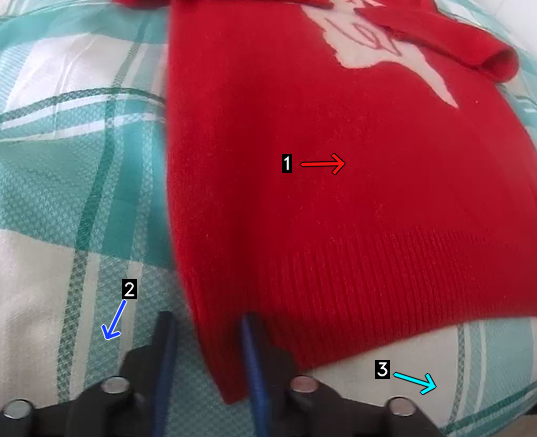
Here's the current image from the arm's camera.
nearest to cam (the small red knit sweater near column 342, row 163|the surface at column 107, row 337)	the surface at column 107, row 337
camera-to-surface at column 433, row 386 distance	11.4 centimeters
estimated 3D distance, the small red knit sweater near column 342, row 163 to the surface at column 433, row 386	11.0 centimeters
